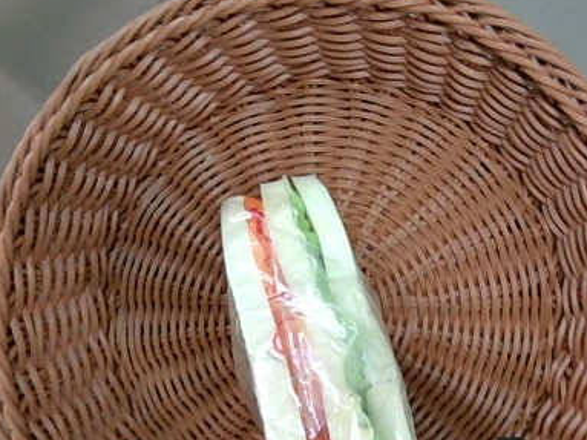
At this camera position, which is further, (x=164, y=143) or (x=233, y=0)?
(x=164, y=143)

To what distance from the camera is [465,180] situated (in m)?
0.274

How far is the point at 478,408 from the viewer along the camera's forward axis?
27.4 centimetres

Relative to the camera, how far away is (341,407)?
190 mm

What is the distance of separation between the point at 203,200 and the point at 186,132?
34mm

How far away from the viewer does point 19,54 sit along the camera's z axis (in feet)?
1.060

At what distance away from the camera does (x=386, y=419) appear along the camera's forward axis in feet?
0.617

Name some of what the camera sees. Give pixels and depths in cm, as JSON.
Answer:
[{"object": "sandwich", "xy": [318, 367], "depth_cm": 20.2}, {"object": "round reddish-brown wicker basket", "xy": [523, 207], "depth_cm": 27.2}]

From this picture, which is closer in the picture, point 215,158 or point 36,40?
point 215,158

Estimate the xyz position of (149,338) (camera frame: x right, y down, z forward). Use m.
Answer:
(-0.070, 0.058, 0.300)

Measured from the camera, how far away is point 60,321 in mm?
288

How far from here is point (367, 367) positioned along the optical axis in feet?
0.660

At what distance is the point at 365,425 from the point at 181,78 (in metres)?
0.171

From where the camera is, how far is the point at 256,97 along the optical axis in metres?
0.293

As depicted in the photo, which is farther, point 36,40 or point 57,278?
point 36,40

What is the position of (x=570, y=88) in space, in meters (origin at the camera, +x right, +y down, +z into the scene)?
(0.111, -0.053, 0.227)

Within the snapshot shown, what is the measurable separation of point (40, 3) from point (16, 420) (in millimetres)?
204

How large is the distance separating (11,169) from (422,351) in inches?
7.82
